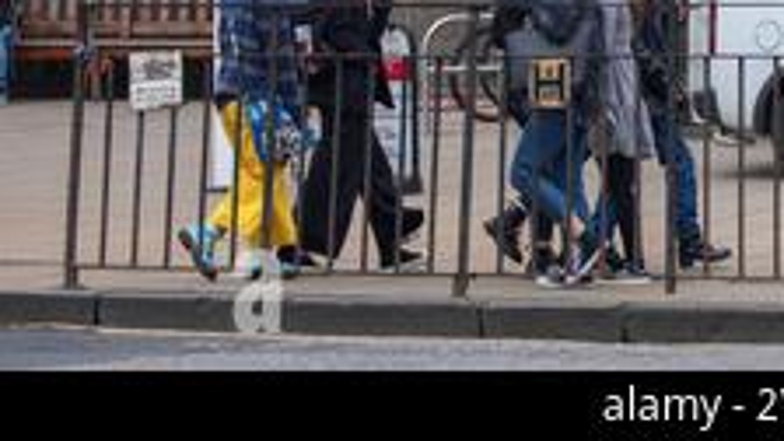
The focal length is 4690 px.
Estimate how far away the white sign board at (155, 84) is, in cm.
2017.2
